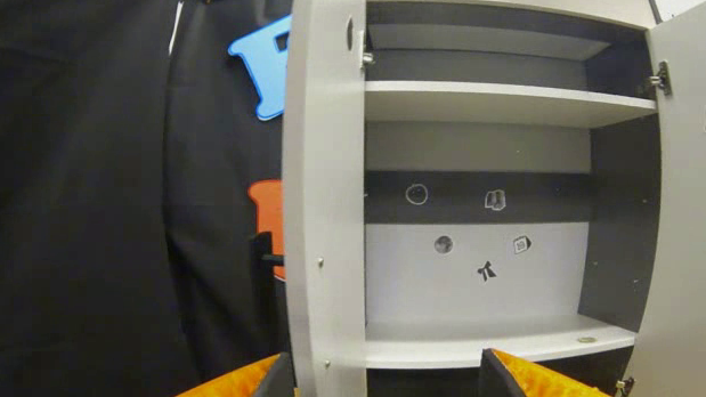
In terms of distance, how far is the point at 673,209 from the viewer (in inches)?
14.36

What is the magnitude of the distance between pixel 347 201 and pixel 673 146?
1.511ft

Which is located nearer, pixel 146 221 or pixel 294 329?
pixel 294 329

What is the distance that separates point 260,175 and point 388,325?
527 millimetres

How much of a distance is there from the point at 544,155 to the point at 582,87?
0.648 feet

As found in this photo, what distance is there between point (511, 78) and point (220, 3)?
87.3 cm

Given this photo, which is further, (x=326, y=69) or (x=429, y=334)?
(x=429, y=334)

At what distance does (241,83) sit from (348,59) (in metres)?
0.686

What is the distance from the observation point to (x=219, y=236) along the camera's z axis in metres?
0.929

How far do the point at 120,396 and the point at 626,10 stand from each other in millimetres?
1392

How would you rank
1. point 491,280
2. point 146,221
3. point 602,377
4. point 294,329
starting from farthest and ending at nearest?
point 146,221 → point 491,280 → point 602,377 → point 294,329

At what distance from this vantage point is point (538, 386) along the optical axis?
104mm

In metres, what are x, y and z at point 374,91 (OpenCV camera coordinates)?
(0.026, -0.156, 0.452)

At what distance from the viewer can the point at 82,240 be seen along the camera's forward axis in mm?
672

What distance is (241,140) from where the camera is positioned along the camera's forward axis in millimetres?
923

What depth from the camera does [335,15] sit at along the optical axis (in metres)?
0.273

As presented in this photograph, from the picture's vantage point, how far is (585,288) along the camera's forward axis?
64.5cm

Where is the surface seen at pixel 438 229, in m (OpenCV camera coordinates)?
(0.167, 0.070, 0.700)

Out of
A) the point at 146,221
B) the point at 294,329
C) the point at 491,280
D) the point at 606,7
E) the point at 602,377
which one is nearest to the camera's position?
the point at 294,329

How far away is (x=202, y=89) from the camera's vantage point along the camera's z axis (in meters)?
0.921

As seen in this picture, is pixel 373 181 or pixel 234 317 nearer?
pixel 373 181

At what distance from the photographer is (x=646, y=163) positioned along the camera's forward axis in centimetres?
44.5

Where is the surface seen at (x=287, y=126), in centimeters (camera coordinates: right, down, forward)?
(-3.9, -4.8, 20.8)
